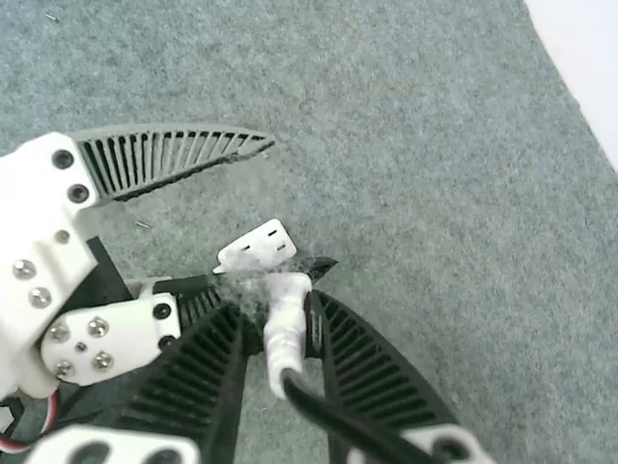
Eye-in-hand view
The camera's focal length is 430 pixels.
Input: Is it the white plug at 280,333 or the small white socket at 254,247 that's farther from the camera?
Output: The small white socket.
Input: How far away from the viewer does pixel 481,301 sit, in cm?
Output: ~34.0 cm.
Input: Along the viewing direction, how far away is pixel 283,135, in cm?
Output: ~33.2 cm.
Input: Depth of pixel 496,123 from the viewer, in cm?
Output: ~36.4 cm.
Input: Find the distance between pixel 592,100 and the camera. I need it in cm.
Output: ~37.4 cm.
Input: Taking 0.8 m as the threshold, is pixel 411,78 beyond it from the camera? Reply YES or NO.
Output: NO.
